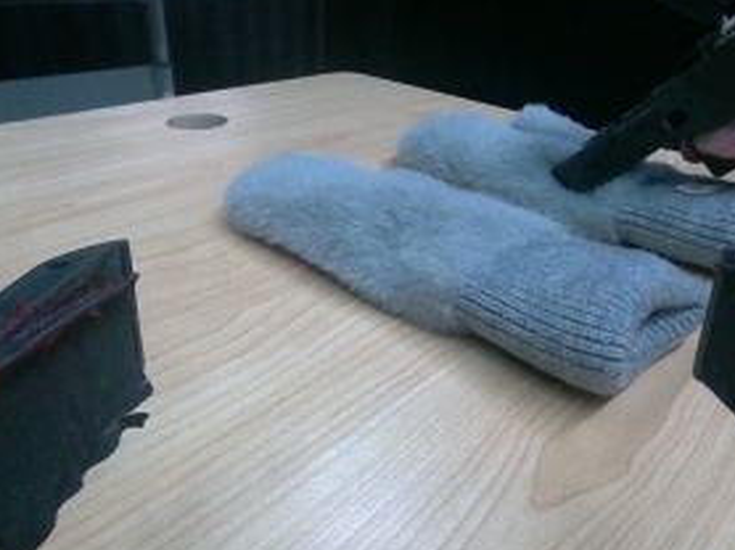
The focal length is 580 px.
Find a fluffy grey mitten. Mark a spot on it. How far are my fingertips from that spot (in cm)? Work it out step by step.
Where the fingertips would meet: at (414, 284), depth ≈ 11.4 cm
Fluffy grey mitten: at (471, 265), depth ≈ 22.6 cm
Forward = object depth − fingertip depth = 22.6 − 11.4 = 11.2 cm
Right of the fingertips ≈ 3.2 cm
Down from the fingertips ≈ 0.0 cm
Total distance = √(forward² + right² + down²) = √(11.2² + 3.2² + 0.0²) = 11.6 cm
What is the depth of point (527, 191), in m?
0.334
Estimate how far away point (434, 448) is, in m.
0.174
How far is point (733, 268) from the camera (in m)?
0.083
